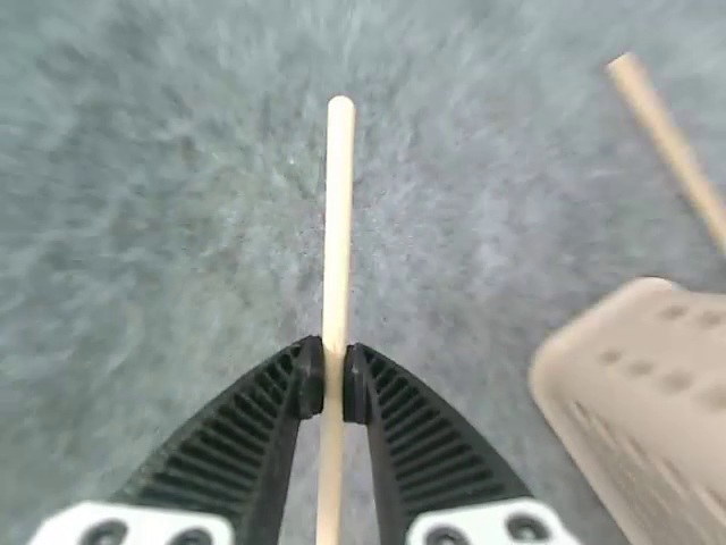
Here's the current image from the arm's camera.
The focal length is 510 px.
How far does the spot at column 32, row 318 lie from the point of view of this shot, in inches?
The spot at column 32, row 318 sits about 7 in away.

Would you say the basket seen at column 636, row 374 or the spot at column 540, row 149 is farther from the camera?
Looks like the spot at column 540, row 149.

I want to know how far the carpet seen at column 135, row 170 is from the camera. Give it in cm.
18 cm, roughly.

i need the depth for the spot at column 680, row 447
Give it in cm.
12 cm.

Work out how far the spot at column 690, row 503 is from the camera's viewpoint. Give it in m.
Its depth is about 0.12 m.

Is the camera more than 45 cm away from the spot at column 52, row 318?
No.

